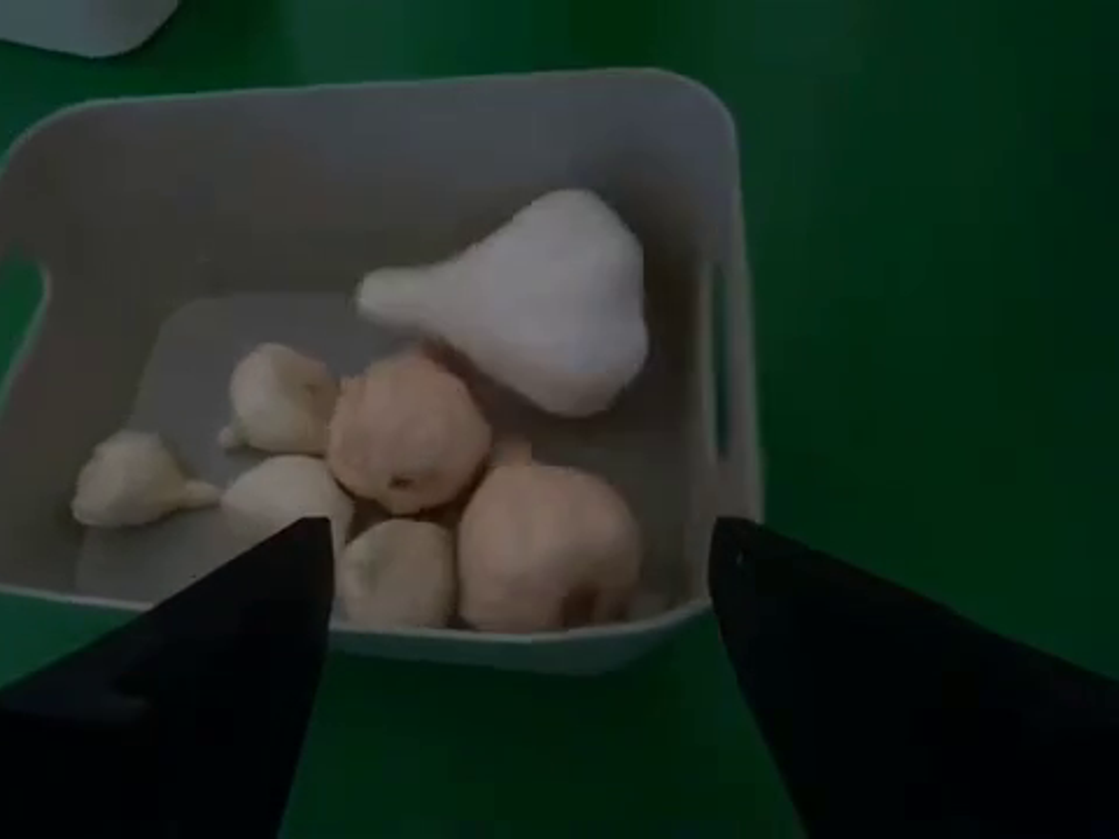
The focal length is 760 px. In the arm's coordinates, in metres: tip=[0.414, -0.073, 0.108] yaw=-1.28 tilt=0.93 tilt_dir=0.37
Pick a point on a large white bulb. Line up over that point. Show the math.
Large white bulb: at (523, 294)
Going straight down, the gripper lands at: (547, 717)
Gap right in the image ~ 0.001 m
Gap up in the image ~ 0.097 m
Image right, in the arm's axes = (cos(yaw), sin(yaw)) = (cos(-1.28), sin(-1.28)) = (0.287, -0.958)
Image up, in the arm's axes = (-sin(yaw), cos(yaw)) = (0.958, 0.287)
Move = gap right * image right + gap up * image up = 0.001 * (0.287, -0.958) + 0.097 * (0.958, 0.287) = (0.093, 0.027) m
Target = tip + move = (0.414, -0.073) + (0.093, 0.027) = (0.507, -0.046) m
Distance to move = sqrt(0.093**2 + 0.027**2) = 0.097 m
Lined up before moving (within 0.02 m)? 0.097 >= 0.02, so no
